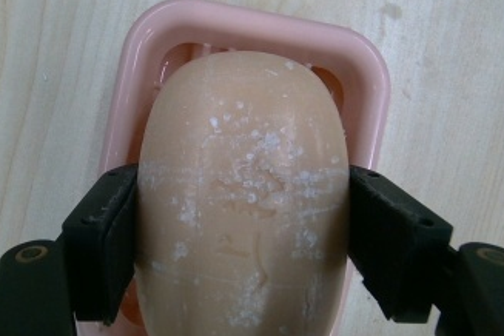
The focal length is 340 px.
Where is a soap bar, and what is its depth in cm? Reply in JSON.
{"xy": [242, 179], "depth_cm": 7.5}
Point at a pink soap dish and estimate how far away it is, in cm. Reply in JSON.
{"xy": [190, 28], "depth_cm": 10.9}
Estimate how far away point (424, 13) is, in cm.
13.2
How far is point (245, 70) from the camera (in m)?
0.081
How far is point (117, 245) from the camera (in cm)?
7.4
